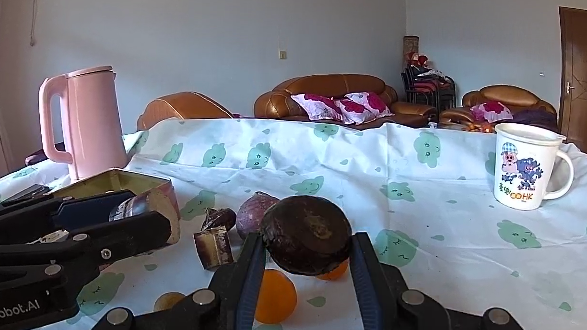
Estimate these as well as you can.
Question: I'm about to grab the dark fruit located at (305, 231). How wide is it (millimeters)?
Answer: 37 millimeters

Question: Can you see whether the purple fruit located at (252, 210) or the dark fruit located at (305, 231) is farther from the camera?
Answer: the purple fruit

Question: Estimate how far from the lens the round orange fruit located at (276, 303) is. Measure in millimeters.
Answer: 167 millimeters

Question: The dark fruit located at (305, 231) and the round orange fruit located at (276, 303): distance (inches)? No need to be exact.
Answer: 3 inches

